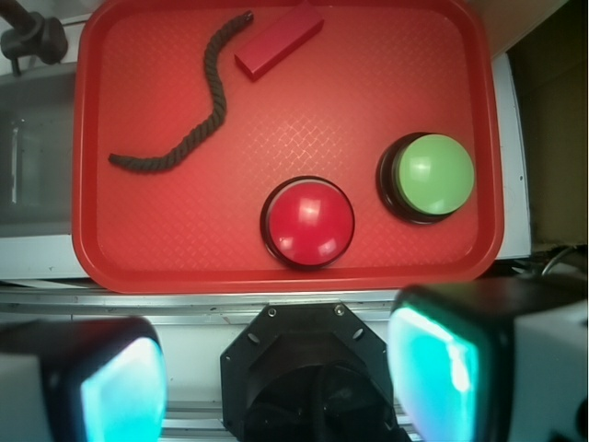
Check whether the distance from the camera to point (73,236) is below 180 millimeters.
No.
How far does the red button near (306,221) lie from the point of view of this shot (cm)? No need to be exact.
The depth is 26 centimeters.
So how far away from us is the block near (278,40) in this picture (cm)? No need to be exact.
The camera is 29 centimeters from the block near (278,40).
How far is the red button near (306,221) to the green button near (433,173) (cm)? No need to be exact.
It's about 12 centimeters.
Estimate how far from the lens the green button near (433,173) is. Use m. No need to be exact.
0.26 meters, roughly.
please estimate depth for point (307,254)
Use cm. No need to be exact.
Its depth is about 27 centimeters.
